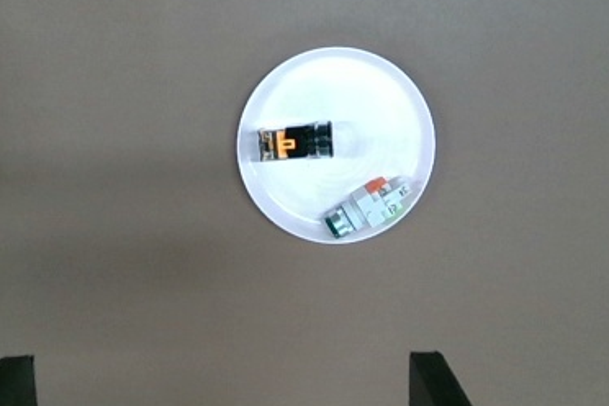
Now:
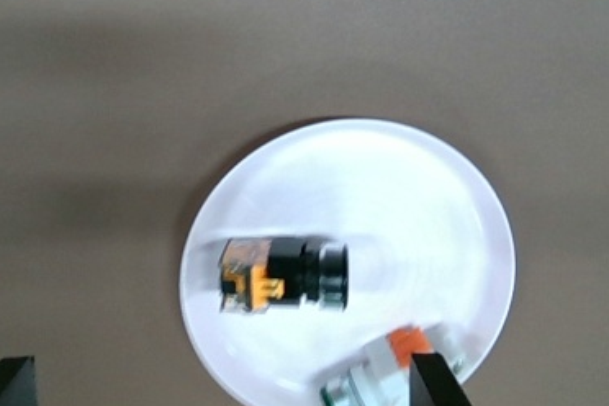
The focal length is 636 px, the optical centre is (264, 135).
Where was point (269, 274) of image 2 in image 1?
[286, 136]
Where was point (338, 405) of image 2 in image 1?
[336, 224]
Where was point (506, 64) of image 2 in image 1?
[417, 14]
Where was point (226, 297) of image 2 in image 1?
[264, 154]
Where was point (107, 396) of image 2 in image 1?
[197, 235]
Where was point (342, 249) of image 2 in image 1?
[328, 122]
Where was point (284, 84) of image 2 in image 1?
[289, 35]
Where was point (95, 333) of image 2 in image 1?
[189, 193]
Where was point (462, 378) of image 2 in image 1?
[411, 205]
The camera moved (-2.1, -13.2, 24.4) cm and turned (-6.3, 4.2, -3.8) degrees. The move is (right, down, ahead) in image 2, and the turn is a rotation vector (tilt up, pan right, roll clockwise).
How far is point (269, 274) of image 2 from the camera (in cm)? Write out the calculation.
Match in image 1: (286, 136)
Lens distortion: small
With the camera's turn undone = (286, 136) rotated by (6.3, -4.2, 3.8) degrees = (242, 66)
Parallax in y = 66 - 274 = -208 px
Pixels from centre = 66 - 135 = -69 px
Depth = (focal length * move down - pixels from centre * move ahead) / parallax = (636 * (-13.2) - (-69) * 24.4) / (-208) = (-8395.2 - (-1683.6)) / (-208) = -6711.6 / (-208) = 32.3 cm
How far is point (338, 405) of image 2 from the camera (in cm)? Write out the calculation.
Match in image 1: (336, 224)
Lens distortion: small
With the camera's turn undone = (336, 224) rotated by (6.3, -4.2, 3.8) degrees = (285, 156)
Parallax in y = 156 - 405 = -249 px
Pixels from centre = 156 - 135 = 21 px
Depth = (focal length * move down - pixels from centre * move ahead) / parallax = (636 * (-13.2) - 21 * 24.4) / (-249) = (-8395.2 - 512.4) / (-249) = -8907.6 / (-249) = 35.8 cm
